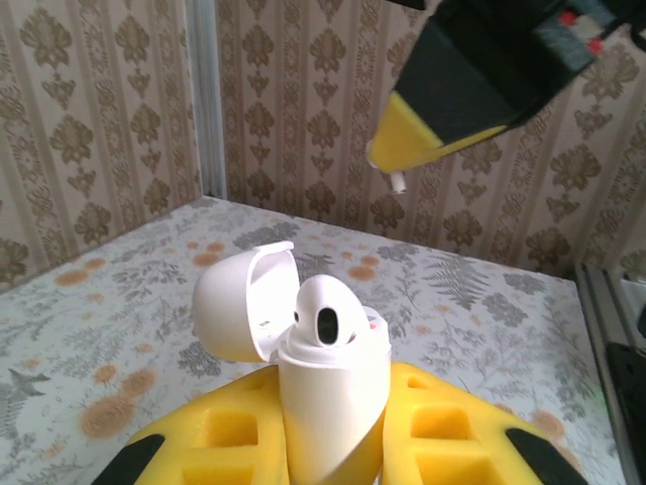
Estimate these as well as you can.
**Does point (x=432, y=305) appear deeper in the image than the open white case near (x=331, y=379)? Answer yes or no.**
Yes.

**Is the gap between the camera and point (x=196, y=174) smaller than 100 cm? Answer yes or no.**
Yes.

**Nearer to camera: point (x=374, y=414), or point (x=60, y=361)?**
Point (x=374, y=414).

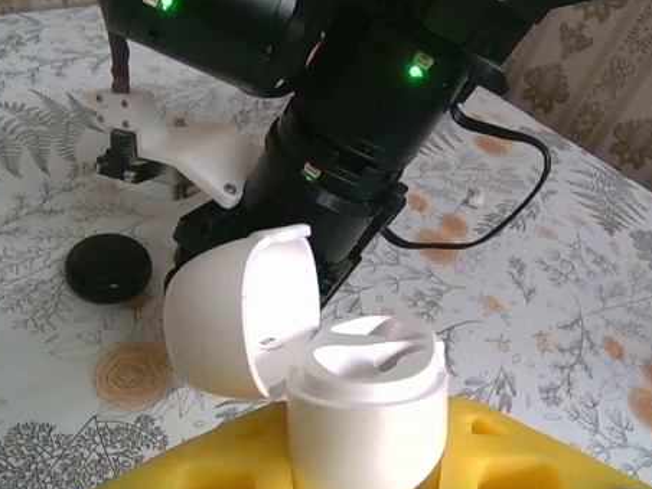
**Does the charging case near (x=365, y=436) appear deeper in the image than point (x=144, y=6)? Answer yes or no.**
No.

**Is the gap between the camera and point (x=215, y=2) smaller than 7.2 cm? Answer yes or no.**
No.

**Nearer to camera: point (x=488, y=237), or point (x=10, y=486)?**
Point (x=10, y=486).

